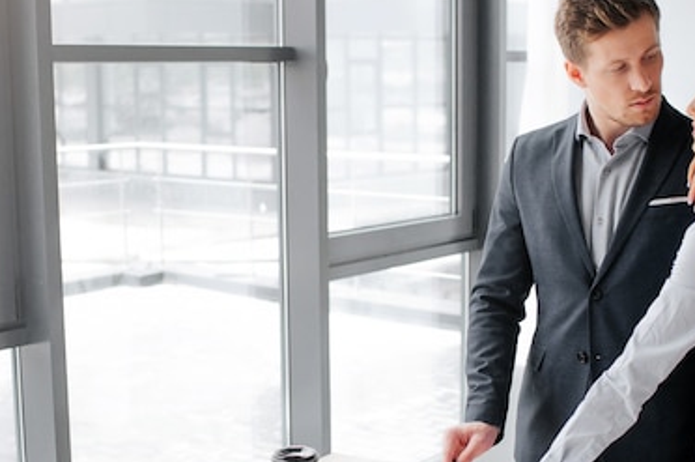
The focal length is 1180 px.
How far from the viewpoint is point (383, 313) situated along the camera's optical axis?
382cm

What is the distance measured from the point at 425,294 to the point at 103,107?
1.51m

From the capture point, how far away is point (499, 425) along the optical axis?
229 cm

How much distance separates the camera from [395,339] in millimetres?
3877

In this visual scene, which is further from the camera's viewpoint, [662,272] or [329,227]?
[329,227]

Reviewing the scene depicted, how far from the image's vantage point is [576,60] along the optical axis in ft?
7.97

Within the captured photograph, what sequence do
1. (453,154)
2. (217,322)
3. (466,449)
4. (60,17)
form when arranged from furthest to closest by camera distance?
1. (453,154)
2. (217,322)
3. (60,17)
4. (466,449)

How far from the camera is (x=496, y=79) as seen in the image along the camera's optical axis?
3996 millimetres

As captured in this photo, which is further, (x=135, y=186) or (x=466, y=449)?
(x=135, y=186)

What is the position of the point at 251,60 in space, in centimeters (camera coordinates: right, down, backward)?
(-26, -45, -319)

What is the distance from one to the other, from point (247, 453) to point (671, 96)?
1.94 metres

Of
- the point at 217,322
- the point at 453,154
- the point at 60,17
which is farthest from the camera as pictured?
the point at 453,154

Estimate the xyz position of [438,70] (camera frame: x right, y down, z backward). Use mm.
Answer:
(301, -533, -3926)

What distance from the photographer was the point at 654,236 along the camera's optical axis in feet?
7.63

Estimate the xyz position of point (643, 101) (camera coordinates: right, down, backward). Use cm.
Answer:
(59, -26, -236)

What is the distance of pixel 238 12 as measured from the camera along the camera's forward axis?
322 cm

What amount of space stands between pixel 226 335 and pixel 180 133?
0.58 metres

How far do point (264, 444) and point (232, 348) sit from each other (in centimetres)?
31

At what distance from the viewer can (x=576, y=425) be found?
1.94 m

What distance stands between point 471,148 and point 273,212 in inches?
37.4

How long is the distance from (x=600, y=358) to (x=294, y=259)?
1198 mm

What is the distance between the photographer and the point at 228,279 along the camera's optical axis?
3273 mm

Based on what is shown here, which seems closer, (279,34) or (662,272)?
(662,272)
